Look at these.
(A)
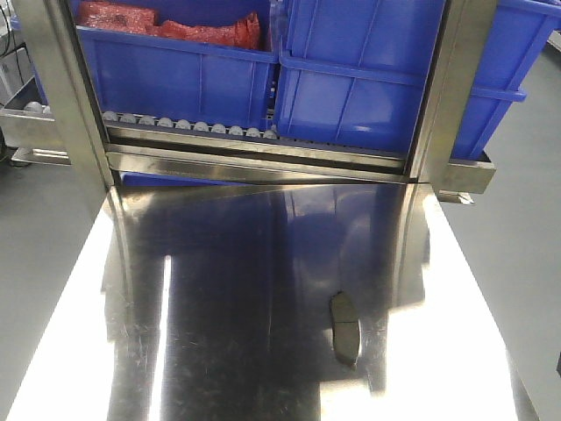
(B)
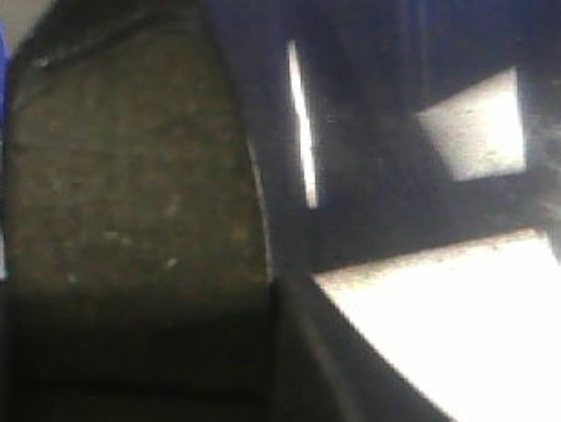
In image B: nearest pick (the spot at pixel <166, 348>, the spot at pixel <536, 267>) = the spot at pixel <166, 348>
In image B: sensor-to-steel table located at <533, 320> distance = 36.4 centimetres
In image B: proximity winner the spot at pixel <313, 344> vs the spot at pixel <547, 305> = the spot at pixel <313, 344>
